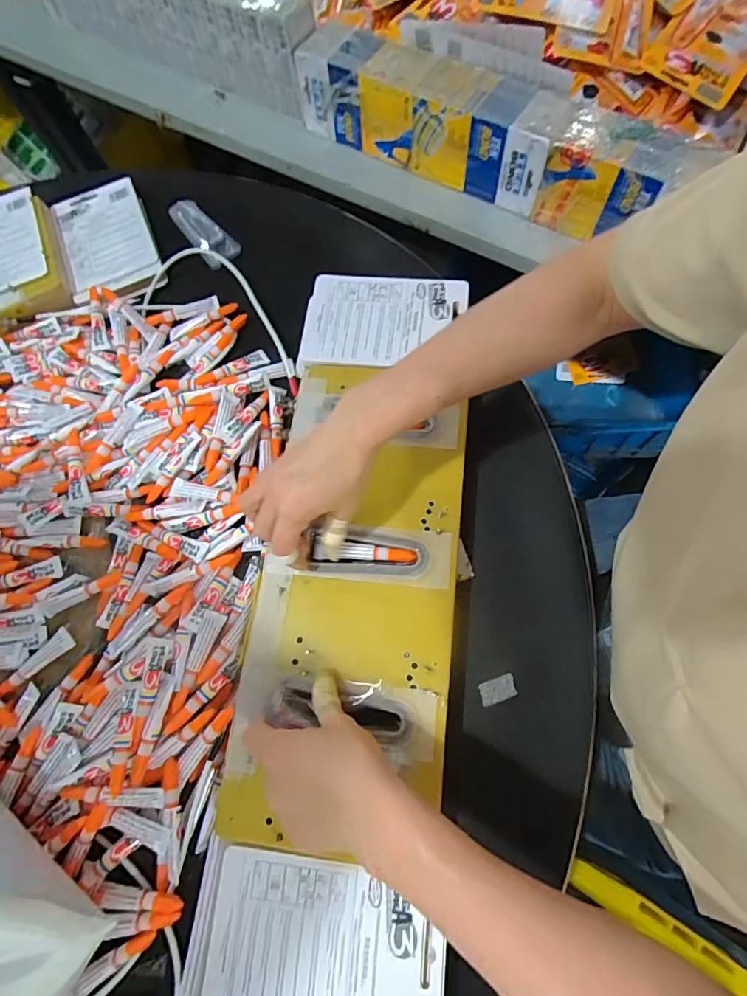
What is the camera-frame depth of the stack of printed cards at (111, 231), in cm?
59.3
